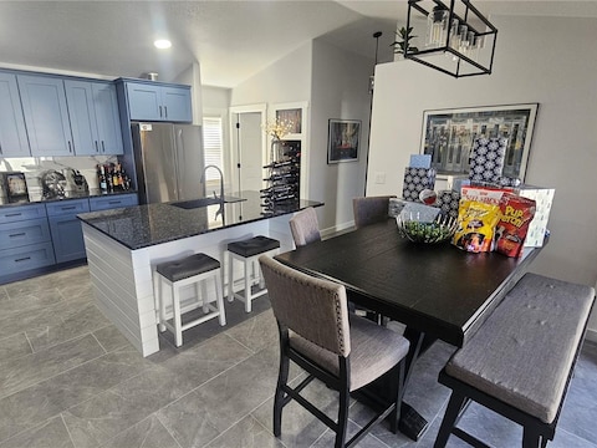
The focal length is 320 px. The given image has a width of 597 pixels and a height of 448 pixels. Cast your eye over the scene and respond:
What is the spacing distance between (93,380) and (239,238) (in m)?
1.52

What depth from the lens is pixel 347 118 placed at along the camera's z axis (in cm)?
537

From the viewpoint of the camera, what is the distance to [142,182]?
13.4 feet

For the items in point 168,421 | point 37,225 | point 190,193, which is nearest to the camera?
point 168,421

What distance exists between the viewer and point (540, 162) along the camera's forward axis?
2802mm

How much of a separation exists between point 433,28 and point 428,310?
137 centimetres

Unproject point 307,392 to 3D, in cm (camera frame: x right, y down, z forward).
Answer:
(5, 103, 198)

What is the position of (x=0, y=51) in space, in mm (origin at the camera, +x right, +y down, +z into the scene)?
(-3077, -1777, 3108)

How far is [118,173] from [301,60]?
3003mm

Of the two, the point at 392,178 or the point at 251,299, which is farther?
the point at 392,178

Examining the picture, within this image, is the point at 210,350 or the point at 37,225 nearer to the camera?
the point at 210,350

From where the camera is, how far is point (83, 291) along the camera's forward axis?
123 inches

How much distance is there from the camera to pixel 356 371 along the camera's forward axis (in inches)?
52.5

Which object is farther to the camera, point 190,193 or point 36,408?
point 190,193

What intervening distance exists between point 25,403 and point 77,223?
2.40 meters

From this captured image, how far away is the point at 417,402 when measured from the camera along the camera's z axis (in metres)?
1.94

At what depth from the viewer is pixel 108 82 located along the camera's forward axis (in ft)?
12.7

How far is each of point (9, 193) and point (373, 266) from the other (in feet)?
13.7

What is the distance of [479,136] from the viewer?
3060 millimetres

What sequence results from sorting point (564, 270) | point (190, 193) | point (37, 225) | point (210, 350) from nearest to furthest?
point (210, 350) → point (564, 270) → point (37, 225) → point (190, 193)

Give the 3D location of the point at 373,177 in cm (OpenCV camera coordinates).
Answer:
(86, -54, 381)

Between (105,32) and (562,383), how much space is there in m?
4.44

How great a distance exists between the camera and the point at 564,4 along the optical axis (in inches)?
91.3
